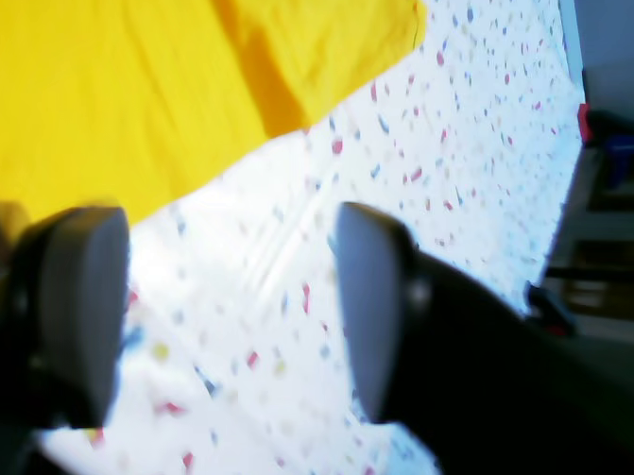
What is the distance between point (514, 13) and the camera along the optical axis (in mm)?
620

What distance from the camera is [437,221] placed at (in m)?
0.488

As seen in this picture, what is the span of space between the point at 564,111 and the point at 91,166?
765 millimetres

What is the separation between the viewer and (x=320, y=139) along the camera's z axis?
13.21 inches

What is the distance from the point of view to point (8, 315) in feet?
0.232

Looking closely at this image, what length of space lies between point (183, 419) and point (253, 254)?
96mm

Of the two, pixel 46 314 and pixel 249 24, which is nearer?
pixel 46 314

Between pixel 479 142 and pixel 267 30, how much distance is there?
0.335 m

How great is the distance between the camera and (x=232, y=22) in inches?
10.37

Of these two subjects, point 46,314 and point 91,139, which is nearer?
point 46,314

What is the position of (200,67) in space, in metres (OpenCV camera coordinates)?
(-0.057, -0.083, 0.251)

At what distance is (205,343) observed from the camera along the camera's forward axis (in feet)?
0.861

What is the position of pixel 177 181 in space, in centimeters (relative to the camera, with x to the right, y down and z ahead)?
(-6.7, -2.7, 24.2)

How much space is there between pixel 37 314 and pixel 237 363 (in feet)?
0.721

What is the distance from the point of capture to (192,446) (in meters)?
0.259

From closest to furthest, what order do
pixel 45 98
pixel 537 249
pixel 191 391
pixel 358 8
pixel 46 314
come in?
pixel 46 314, pixel 45 98, pixel 191 391, pixel 358 8, pixel 537 249

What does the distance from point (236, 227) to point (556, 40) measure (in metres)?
0.646

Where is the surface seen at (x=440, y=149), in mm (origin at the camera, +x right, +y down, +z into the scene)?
(105, -77, 486)

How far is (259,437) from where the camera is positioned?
0.991 feet

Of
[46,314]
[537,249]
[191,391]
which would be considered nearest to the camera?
[46,314]

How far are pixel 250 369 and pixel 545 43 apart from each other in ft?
2.032

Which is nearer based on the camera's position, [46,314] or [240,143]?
[46,314]

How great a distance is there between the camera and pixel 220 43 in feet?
0.856
